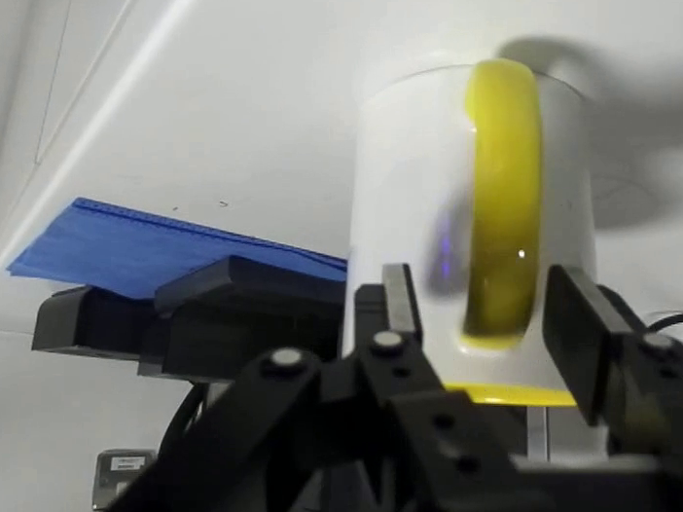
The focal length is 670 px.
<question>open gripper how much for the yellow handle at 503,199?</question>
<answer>17 millimeters</answer>
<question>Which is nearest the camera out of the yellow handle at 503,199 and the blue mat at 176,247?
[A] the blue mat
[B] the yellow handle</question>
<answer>B</answer>
